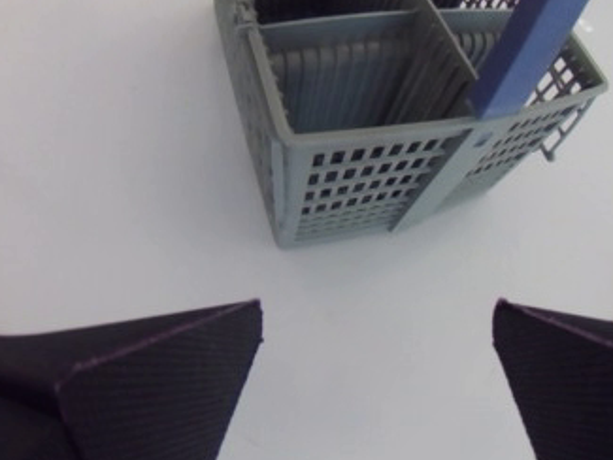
From the camera, how far is the surface at (x=36, y=247)?
[1] 39.4 cm [2] 12.4 cm [3] 6.9 cm [4] 22.1 cm
Answer:
4
Say which is more distant from the camera: the surface at (x=187, y=115) or the surface at (x=125, y=262).
[1] the surface at (x=125, y=262) [2] the surface at (x=187, y=115)
Answer:
2
What's the depth of the surface at (x=546, y=278) in this frame?
[1] 57.9 cm [2] 37.5 cm [3] 24.2 cm [4] 89.5 cm
Answer:
3
hey which is further back, the surface at (x=493, y=219) or the surface at (x=423, y=32)
[1] the surface at (x=423, y=32) [2] the surface at (x=493, y=219)
Answer:
2
What distance is the surface at (x=538, y=347) from the camera at?
[1] 7.5 cm [2] 4.4 cm [3] 2.6 cm [4] 1.5 cm
Answer:
1
